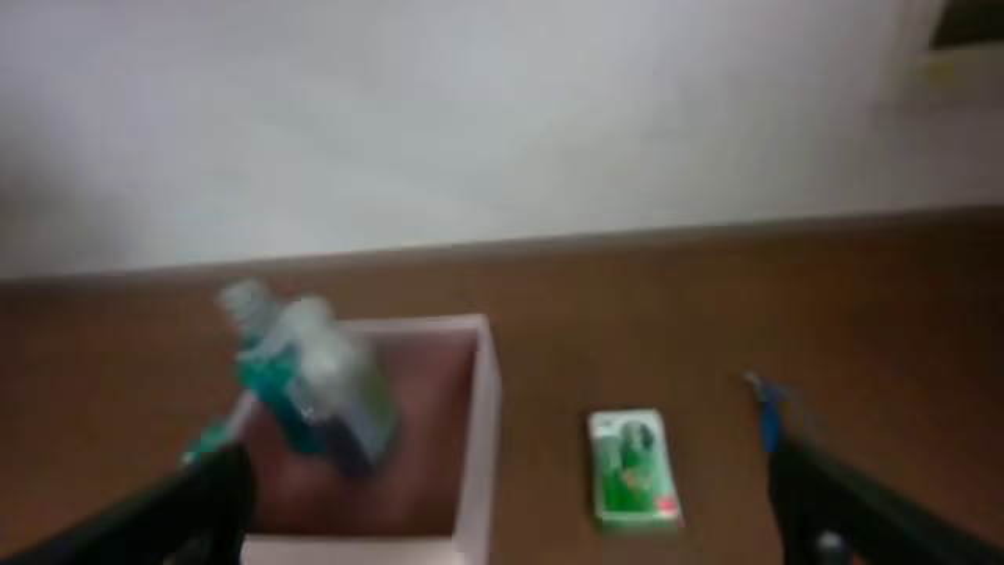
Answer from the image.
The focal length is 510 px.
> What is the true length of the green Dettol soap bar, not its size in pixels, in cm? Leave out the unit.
9.0
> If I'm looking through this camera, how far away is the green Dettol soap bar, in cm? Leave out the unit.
36.4
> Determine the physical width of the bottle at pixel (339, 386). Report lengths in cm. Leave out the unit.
6.7
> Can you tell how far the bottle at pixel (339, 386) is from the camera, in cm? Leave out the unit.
37.9
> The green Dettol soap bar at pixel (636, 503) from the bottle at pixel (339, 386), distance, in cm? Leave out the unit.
23.2
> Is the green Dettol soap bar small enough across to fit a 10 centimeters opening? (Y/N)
Y
